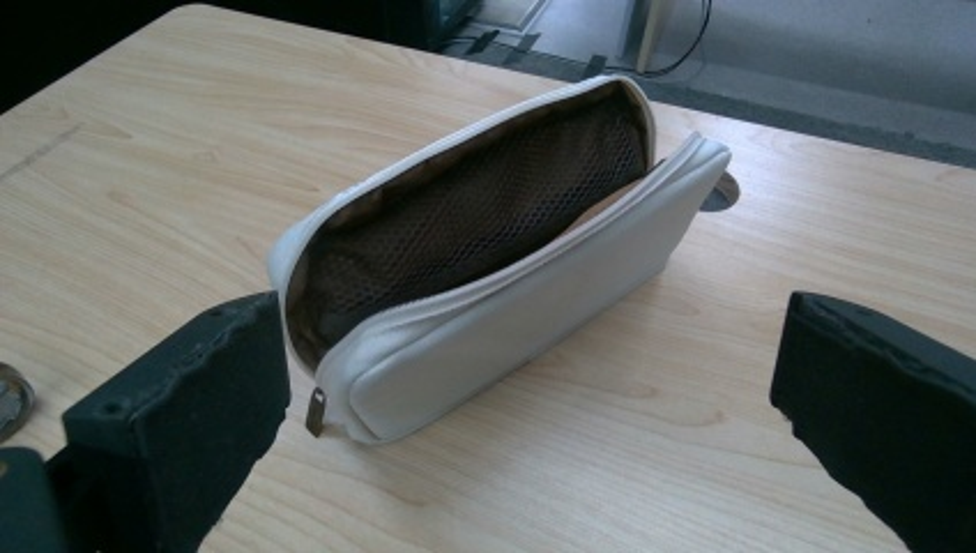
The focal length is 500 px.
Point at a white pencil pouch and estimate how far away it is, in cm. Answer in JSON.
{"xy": [466, 256], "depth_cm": 21.9}
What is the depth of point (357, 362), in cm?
17.5
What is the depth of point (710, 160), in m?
0.216
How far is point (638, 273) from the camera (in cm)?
27.2
